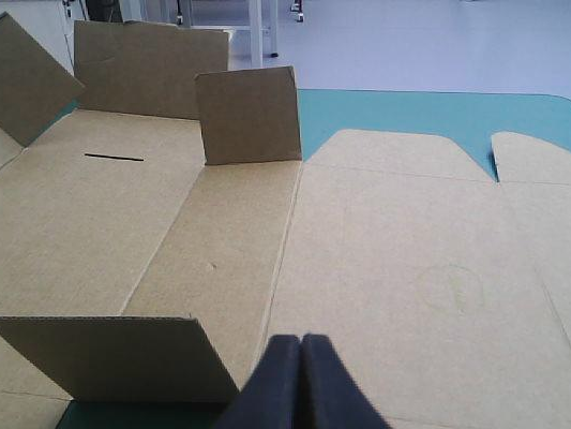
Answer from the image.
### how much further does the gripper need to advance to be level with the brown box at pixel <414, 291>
8.7 in

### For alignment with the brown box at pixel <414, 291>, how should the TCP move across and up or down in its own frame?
3.2 in to the right, then 3.6 in down

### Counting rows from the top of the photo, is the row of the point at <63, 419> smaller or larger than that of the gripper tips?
larger

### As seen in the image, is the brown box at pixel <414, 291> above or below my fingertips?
above

